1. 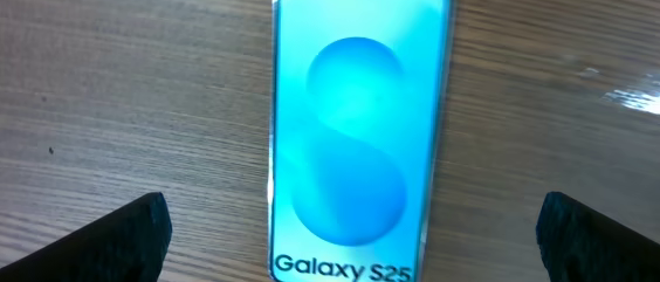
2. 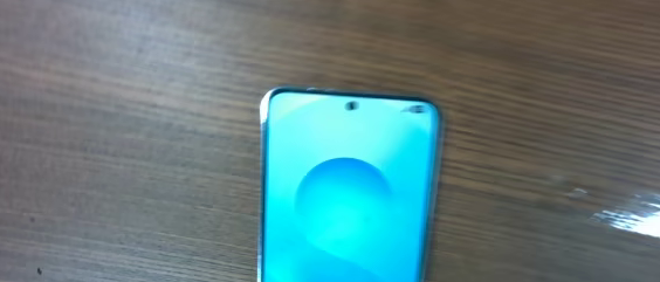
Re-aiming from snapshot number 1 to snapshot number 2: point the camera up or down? up
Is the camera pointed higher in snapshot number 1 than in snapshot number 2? no
